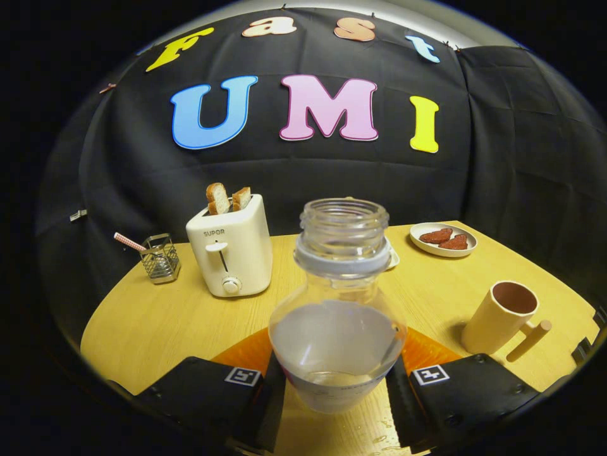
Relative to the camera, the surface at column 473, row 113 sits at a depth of 24.6 inches.
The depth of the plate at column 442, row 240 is 18.5 inches.
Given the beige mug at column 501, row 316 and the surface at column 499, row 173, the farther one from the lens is the surface at column 499, row 173.
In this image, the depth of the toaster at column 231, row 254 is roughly 12.4 inches.
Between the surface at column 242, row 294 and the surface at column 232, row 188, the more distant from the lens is the surface at column 232, row 188.
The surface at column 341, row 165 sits 26.7 inches from the camera.
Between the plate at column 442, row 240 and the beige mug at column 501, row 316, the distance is 15.9 inches.
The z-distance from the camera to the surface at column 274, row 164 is 25.4 inches.
